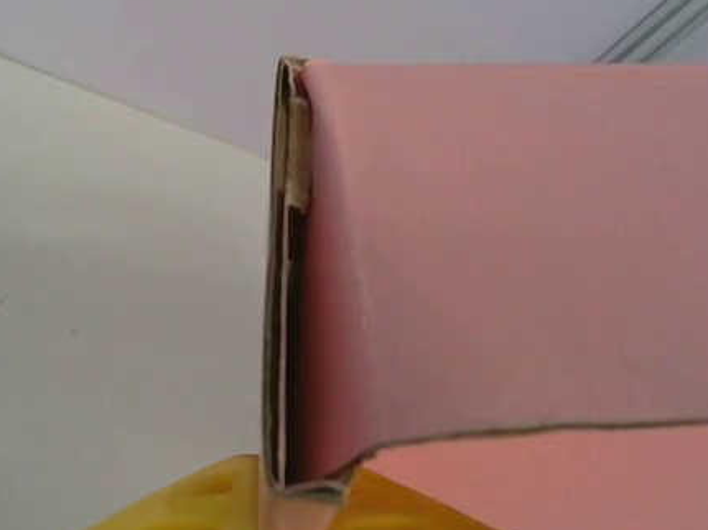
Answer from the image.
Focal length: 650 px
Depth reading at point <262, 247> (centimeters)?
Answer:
Roughly 51.9 cm.
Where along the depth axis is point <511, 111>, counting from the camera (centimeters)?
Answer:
That's 7.9 cm.
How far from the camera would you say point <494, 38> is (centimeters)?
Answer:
It's roughly 61.0 cm from the lens.
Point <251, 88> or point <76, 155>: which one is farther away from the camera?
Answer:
It would be point <251, 88>.
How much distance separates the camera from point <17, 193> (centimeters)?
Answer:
About 35.6 cm from the camera.
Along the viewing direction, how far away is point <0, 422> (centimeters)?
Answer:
Maybe 26.5 cm.
